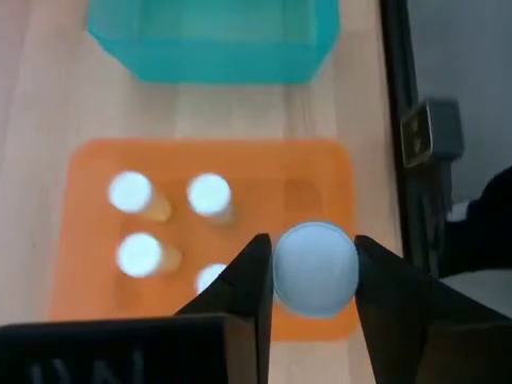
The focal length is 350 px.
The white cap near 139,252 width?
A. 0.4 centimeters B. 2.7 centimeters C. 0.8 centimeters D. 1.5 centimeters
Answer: B.
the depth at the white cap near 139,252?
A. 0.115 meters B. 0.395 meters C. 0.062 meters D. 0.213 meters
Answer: D.
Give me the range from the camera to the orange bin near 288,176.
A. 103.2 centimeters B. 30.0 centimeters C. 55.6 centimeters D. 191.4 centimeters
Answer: B.
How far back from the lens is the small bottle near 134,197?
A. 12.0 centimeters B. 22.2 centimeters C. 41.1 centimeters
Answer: B.
